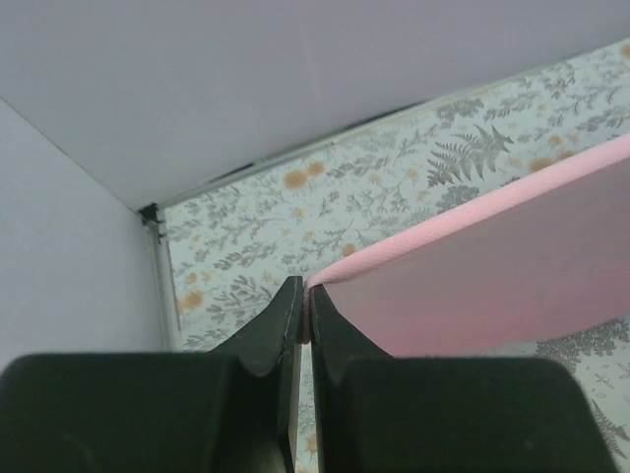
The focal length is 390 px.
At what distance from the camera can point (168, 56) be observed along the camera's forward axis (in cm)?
49.1

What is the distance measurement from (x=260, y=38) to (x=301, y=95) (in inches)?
4.72

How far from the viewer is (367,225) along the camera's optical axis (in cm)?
59.4

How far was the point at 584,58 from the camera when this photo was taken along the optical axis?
0.656m

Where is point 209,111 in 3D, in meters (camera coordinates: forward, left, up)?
(0.581, 0.148, 0.193)

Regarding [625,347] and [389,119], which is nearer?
[625,347]

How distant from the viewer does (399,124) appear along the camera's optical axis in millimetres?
669

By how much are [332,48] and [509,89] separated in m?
0.328

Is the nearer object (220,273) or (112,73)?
(112,73)

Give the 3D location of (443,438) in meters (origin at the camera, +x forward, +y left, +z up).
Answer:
(0.029, -0.010, -0.015)

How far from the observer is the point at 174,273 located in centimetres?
62.1

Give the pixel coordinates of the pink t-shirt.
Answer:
[492, 277]

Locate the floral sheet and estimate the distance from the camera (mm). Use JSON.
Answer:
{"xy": [394, 187], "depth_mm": 614}

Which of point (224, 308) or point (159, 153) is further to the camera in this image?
point (159, 153)

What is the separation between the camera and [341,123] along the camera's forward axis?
2.263ft

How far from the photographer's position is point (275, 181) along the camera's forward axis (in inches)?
26.13

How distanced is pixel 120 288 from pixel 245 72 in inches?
14.11

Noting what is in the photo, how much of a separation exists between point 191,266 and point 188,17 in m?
0.352

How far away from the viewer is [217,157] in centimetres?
66.2
